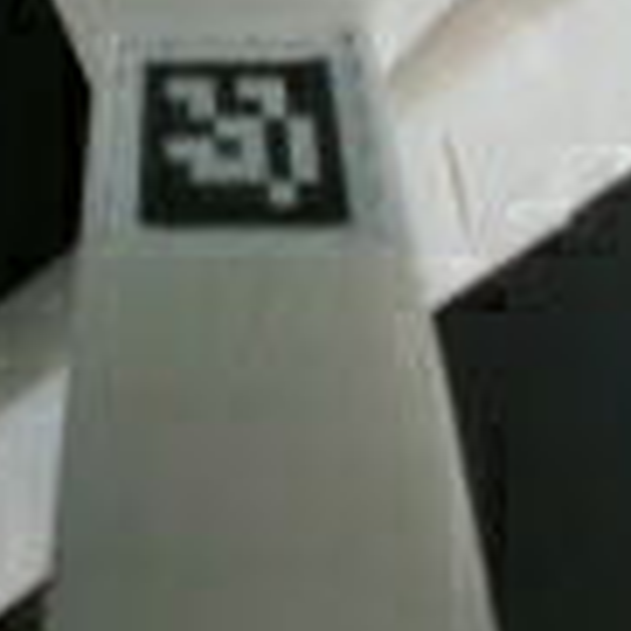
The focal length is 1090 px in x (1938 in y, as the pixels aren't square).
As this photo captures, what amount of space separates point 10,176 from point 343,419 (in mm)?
138

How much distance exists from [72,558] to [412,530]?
0.078ft

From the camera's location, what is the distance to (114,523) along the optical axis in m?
0.077

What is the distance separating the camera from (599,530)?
0.789 ft

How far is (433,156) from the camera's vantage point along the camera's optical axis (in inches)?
7.27

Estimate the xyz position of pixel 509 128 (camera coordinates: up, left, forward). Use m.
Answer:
(0.017, -0.032, 0.185)

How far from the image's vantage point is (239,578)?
2.97 inches

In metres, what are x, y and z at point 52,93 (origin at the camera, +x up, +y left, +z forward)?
(0.024, 0.050, 0.203)

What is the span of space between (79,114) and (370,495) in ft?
0.448

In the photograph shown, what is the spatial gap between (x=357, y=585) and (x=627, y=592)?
0.596 ft

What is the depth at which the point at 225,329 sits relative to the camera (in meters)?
0.088

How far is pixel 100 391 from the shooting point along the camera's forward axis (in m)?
0.083

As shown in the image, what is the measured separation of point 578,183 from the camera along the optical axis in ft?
0.618

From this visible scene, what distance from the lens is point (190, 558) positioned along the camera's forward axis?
0.076 metres

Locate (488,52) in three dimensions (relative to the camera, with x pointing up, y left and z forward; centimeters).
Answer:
(2.4, -2.8, 18.2)

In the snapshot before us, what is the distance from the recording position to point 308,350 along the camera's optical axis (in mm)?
87

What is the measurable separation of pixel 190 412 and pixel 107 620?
0.043ft
